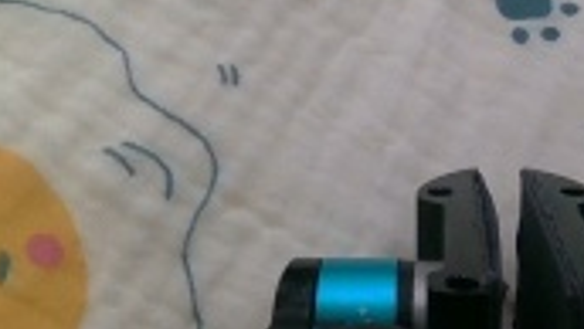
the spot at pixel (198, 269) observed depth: 117 mm
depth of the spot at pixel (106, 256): 115 mm
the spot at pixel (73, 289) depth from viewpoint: 112 mm
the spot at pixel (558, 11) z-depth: 136 mm
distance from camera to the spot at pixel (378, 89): 131 mm
